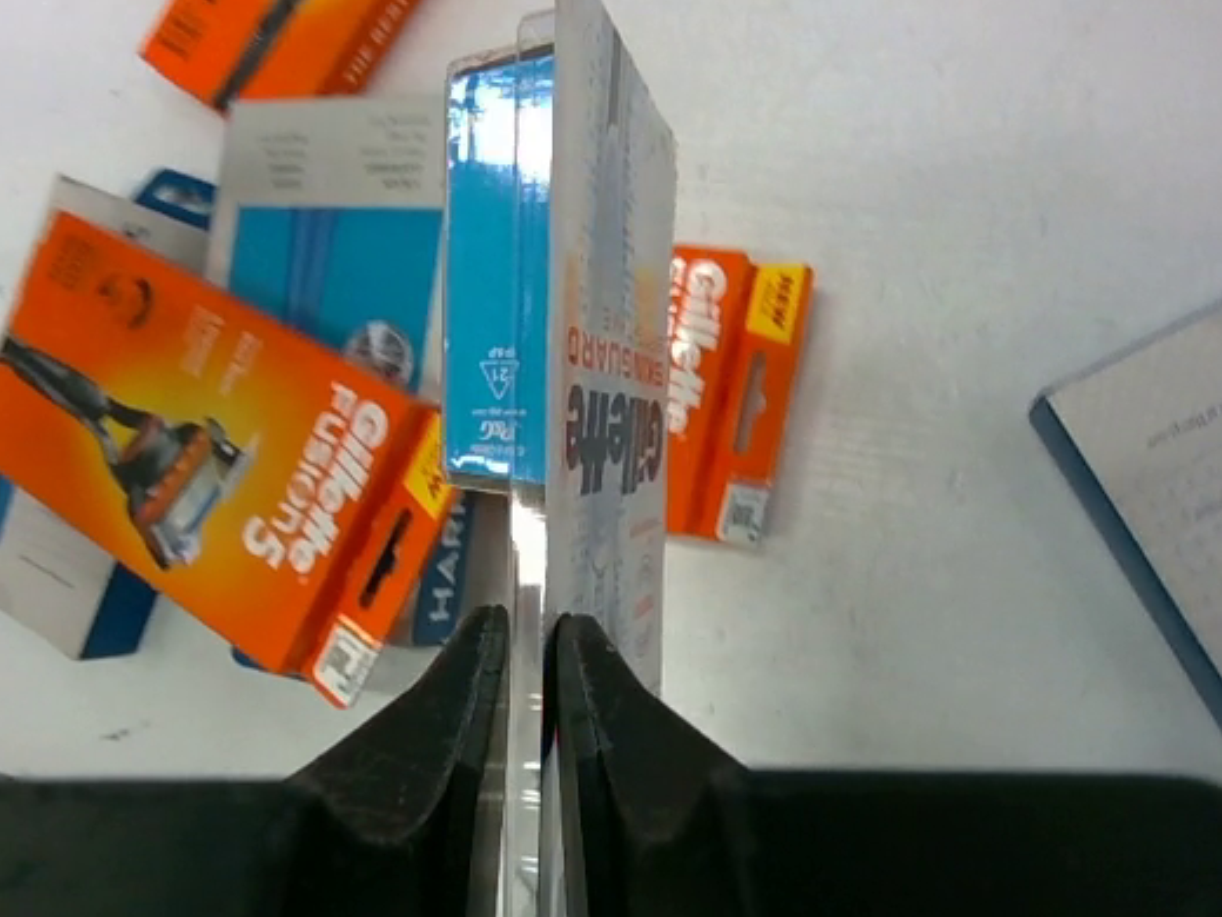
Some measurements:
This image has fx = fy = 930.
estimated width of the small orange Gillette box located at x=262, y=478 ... 9.9 centimetres
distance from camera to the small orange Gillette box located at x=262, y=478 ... 30.4 centimetres
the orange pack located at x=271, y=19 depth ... 39.2 centimetres
